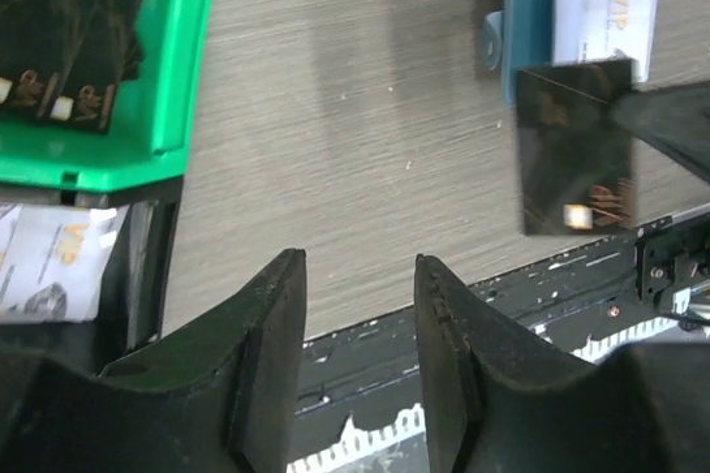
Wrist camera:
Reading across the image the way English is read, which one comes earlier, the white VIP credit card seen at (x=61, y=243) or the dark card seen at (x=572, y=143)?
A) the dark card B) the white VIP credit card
B
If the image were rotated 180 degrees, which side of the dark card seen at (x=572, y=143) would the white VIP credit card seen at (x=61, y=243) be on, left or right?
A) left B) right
B
